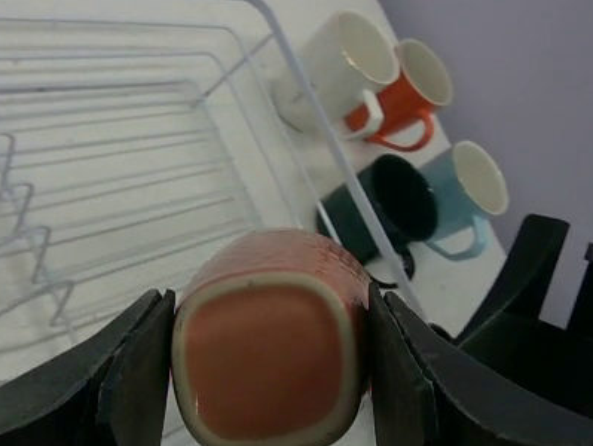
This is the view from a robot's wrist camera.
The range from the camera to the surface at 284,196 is 55.7 cm.
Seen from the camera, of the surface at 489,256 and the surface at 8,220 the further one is the surface at 489,256.
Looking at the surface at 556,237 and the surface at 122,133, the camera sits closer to the surface at 556,237.
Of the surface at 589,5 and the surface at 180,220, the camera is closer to the surface at 180,220.
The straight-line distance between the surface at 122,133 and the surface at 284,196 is 16.2 cm.
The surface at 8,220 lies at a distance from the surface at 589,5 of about 68.7 cm.
